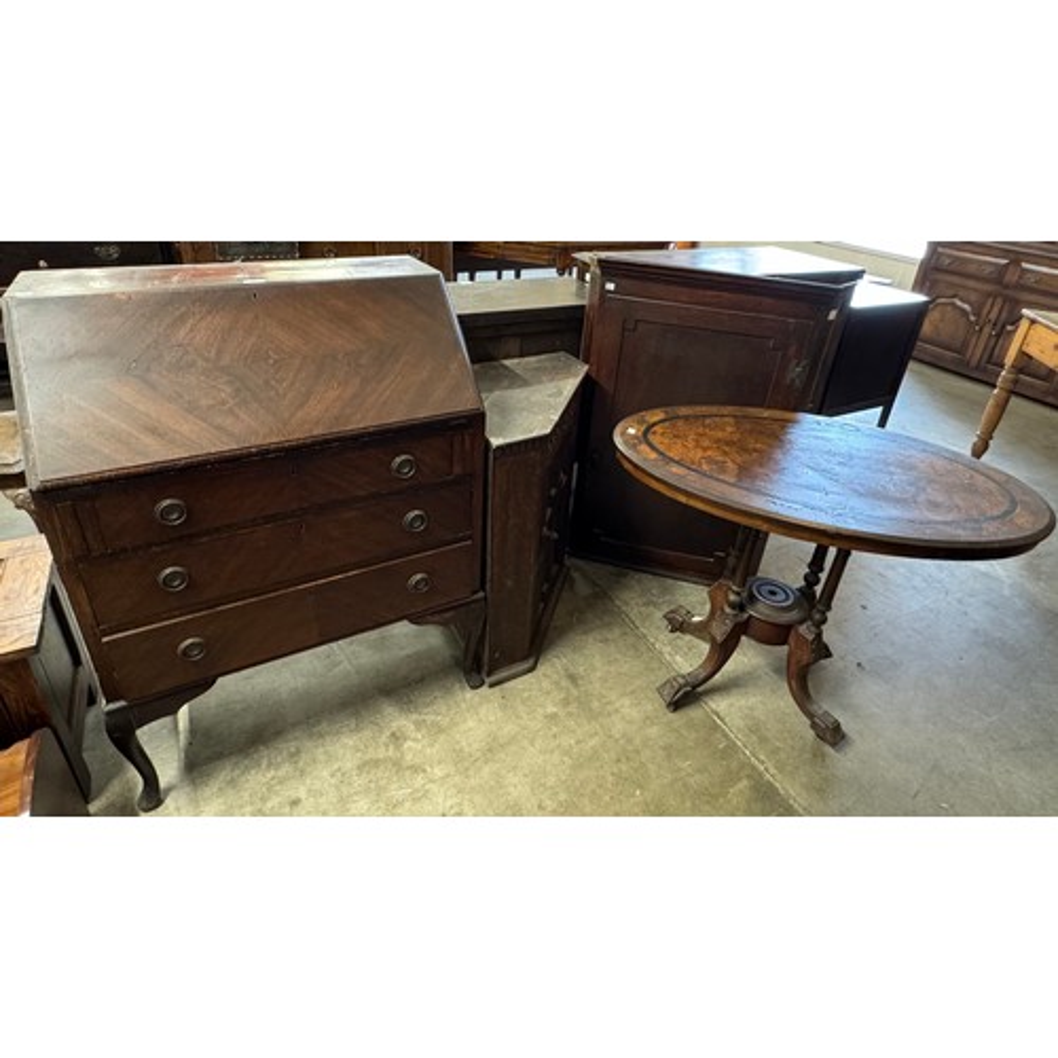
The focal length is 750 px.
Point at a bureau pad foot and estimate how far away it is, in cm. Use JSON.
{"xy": [130, 739], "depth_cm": 147.3}
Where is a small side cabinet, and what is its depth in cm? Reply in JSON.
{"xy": [525, 502], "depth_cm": 164.5}
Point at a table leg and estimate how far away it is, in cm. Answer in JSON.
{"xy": [813, 652], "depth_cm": 171.3}
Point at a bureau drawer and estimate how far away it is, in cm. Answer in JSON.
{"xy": [265, 489], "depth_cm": 135.3}
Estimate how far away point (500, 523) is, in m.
1.646
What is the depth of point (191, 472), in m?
1.271
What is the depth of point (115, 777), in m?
1.629
